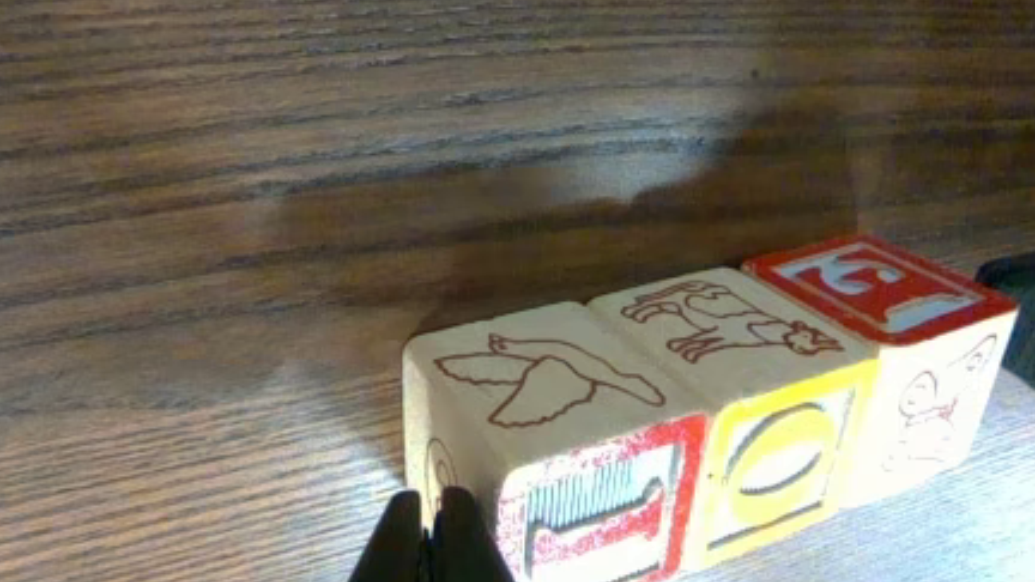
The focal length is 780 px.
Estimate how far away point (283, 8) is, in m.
0.087
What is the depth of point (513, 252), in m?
0.114
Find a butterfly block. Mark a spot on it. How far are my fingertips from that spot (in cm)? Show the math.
Where the fingertips would meet: pixel (431, 531), depth ~ 9.5 cm
Butterfly block: pixel (933, 322), depth ~ 11.7 cm
Forward = object depth - fingertip depth = 11.7 - 9.5 = 2.2 cm
Right of the fingertips ~ 7.6 cm
Down from the fingertips ~ -2.4 cm
Distance = sqrt(forward**2 + right**2 + down**2) = sqrt(2.2**2 + 7.6**2 + (-2.4)**2) = 8.3 cm
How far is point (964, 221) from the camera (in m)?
0.156
